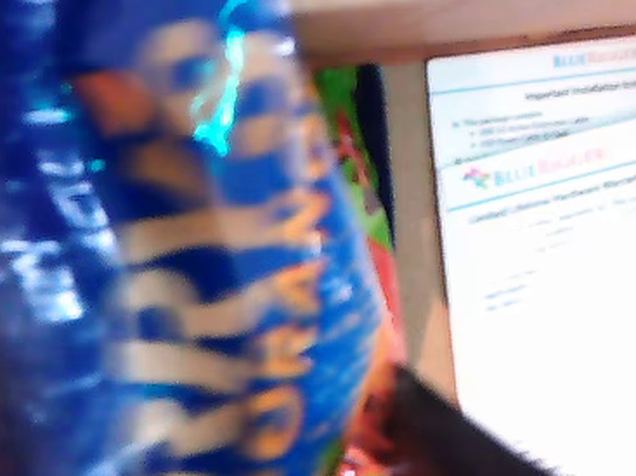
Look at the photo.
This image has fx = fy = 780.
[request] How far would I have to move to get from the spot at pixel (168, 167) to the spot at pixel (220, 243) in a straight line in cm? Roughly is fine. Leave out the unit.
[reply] 1
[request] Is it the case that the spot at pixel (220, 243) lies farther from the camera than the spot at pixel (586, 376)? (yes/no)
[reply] No.
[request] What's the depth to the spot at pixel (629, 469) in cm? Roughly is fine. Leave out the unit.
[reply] 20
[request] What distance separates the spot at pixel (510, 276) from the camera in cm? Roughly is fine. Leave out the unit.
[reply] 19
